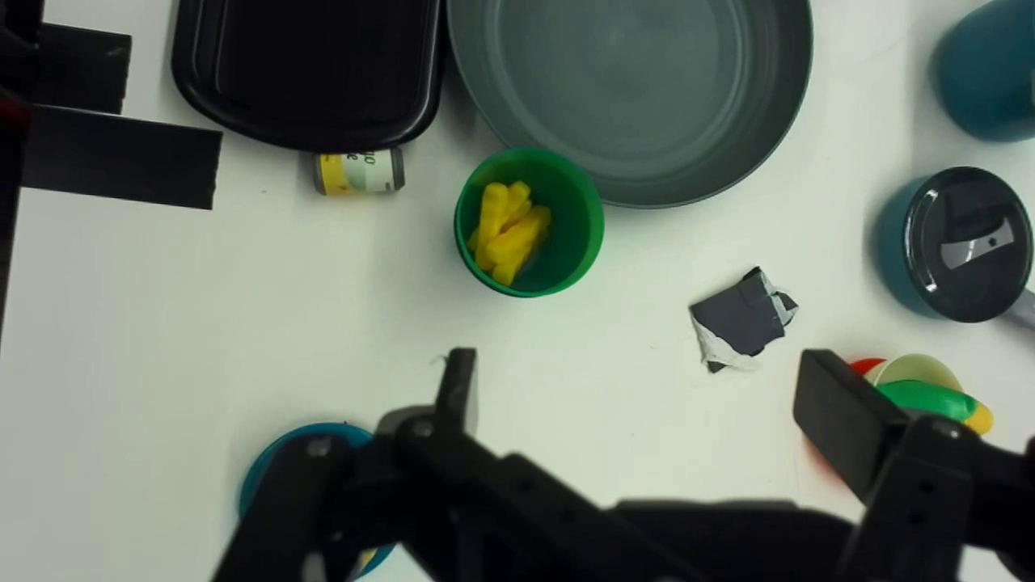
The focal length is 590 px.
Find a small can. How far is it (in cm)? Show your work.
Location: (359, 172)
Edge pixels: (315, 176), (403, 169)
Size in the image = sqrt((403 - 315)**2 + (176 - 169)**2) = 88 px
Actual size ~ 5.2 cm
Depth = focal length * actual size / size in the image = 590 * 5.2 / 88 = 34.9 cm
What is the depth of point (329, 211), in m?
0.377
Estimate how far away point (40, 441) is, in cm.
34.2
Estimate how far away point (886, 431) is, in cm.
12.1
